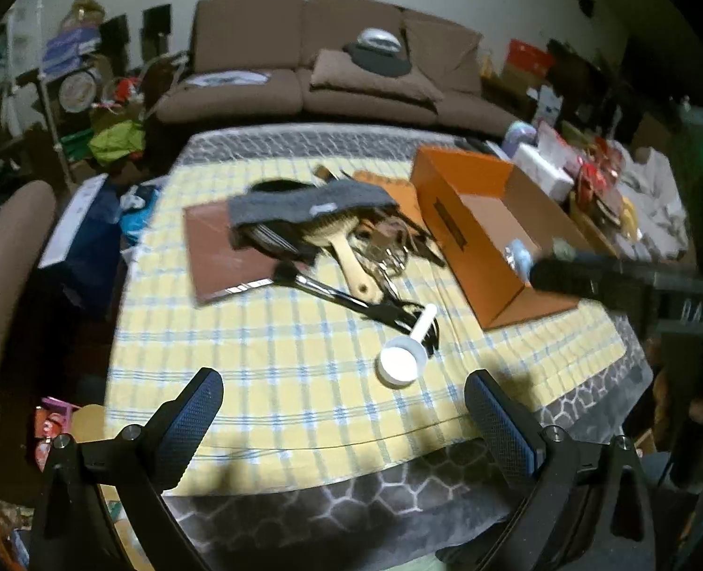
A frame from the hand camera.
Let me know the depth of the surface at (323,117).
A: 200.0 cm B: 103.5 cm
B: 103.5 cm
please estimate depth for the surface at (511,250)
A: 41.9 cm B: 20.3 cm
A: 41.9 cm
Which is nearest the camera out of the surface at (571,417) and the surface at (366,487)?
A: the surface at (366,487) B: the surface at (571,417)
A: the surface at (366,487)
